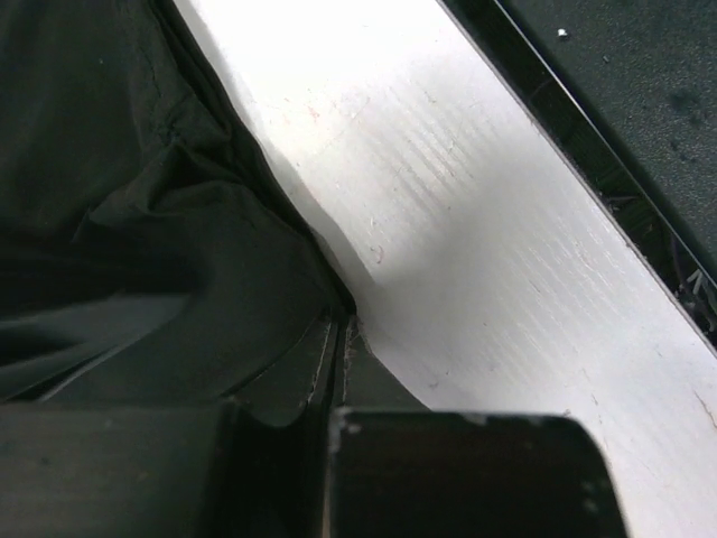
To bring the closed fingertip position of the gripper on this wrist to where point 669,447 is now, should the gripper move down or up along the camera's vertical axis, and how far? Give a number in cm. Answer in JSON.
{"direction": "down", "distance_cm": 3.2}

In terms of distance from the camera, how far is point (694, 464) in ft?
0.395

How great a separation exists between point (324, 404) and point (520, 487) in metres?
0.050

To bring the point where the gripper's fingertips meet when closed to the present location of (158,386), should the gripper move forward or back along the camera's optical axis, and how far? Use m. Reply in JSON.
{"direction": "forward", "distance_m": 0.024}

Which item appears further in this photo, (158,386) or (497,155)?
(158,386)

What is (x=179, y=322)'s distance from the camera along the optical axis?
0.162m

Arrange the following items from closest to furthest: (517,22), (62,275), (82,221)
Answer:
(517,22)
(62,275)
(82,221)

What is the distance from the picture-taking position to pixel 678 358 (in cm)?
11.4

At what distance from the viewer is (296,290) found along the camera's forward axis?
0.150 m

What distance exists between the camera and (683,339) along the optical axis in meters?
0.112

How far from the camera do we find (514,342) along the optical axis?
13.0cm

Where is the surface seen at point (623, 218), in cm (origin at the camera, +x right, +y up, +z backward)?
(6.6, 1.4, -10.9)

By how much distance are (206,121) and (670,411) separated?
16.1 centimetres

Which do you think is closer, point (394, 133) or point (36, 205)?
point (394, 133)

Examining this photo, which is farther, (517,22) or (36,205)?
(36,205)

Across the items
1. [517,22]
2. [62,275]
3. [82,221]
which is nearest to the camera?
[517,22]

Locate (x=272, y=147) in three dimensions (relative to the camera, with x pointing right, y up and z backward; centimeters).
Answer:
(-2.7, 4.0, -14.1)

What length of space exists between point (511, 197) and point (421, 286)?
0.121 feet

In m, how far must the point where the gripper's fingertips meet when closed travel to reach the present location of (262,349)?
0.032

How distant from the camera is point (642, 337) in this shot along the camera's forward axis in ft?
0.379

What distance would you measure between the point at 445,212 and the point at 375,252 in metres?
0.025

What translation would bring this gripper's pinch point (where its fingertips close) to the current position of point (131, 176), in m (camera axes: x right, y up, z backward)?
(-0.075, 0.051, -0.005)

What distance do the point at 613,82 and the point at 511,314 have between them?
0.064m

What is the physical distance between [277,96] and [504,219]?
7.7 centimetres

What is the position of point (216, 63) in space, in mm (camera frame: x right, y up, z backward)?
(-45, 67, -140)

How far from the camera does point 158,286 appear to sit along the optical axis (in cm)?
14.6

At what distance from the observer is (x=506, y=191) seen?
0.118m
